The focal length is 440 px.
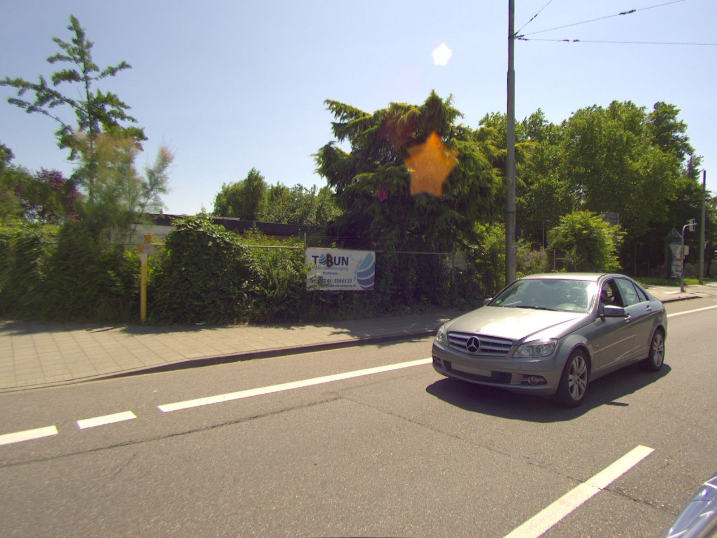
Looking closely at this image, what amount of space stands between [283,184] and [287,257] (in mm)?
39309

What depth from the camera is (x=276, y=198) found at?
43.1 metres

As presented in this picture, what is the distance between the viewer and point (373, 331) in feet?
32.2

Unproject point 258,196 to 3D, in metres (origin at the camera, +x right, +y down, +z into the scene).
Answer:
(-10.24, -7.15, 45.64)

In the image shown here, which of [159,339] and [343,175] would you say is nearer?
[159,339]

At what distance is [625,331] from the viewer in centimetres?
563

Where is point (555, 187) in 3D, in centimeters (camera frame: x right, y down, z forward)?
(2093, -829, 4692)

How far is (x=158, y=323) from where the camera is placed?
32.5 ft

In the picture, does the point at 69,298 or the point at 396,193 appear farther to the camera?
the point at 396,193

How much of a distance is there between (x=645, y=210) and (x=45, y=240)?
54.2 metres

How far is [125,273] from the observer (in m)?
10.2

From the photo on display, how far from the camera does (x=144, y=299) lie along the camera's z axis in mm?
9937

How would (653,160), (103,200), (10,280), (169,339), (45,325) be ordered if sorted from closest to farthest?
(169,339) → (45,325) → (103,200) → (10,280) → (653,160)

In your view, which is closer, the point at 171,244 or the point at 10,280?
the point at 171,244

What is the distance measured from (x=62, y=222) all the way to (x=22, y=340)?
136 inches

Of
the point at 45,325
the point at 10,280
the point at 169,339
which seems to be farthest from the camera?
the point at 10,280

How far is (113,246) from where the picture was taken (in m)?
10.5

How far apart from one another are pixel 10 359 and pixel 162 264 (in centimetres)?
386

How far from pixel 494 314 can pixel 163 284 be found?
25.2 feet

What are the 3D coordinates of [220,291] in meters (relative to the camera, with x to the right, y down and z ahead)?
(-3.16, 0.49, 10.22)

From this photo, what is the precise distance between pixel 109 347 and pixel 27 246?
5654 millimetres

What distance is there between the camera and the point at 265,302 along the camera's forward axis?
1049 centimetres

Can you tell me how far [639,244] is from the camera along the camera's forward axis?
73.9 metres
